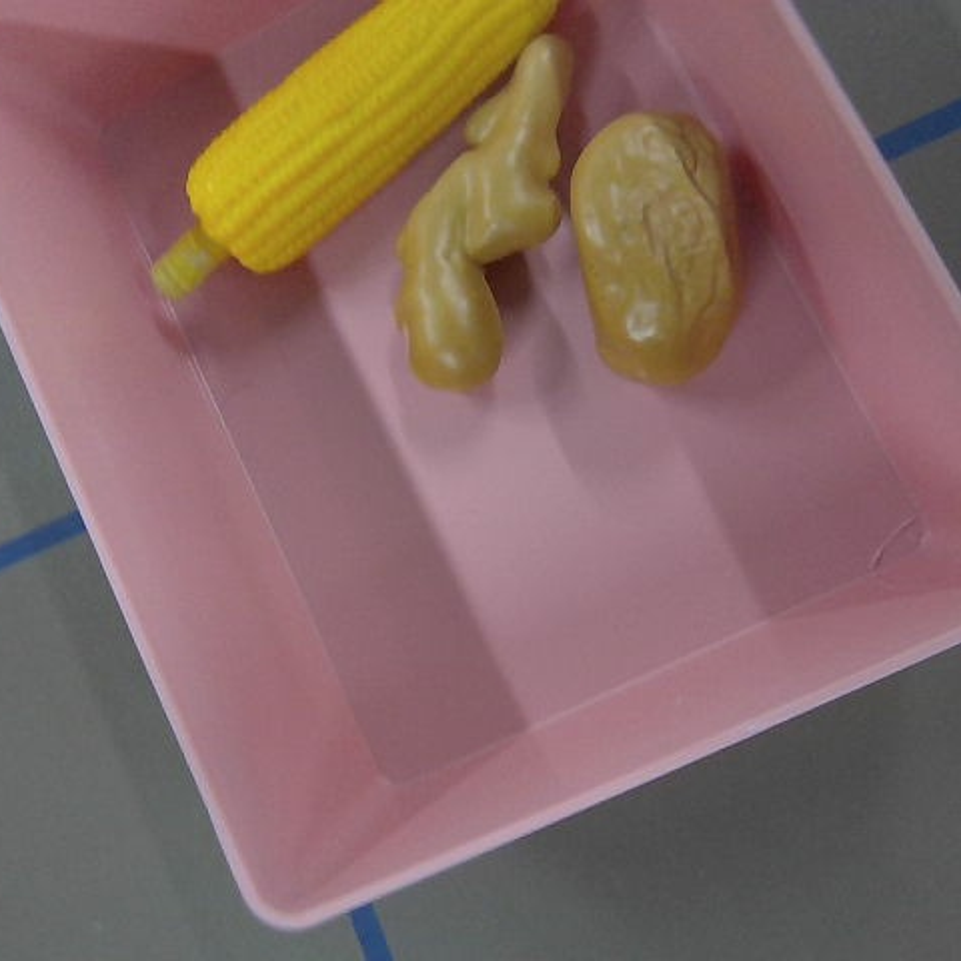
The width across the rounded brown potato at pixel column 655, row 211 works out to 5.0 centimetres.
In the real world, the longest dimension of the rounded brown potato at pixel column 655, row 211 is about 8.7 centimetres.
The distance from the camera to the rounded brown potato at pixel column 655, row 211 is 29.8 centimetres.
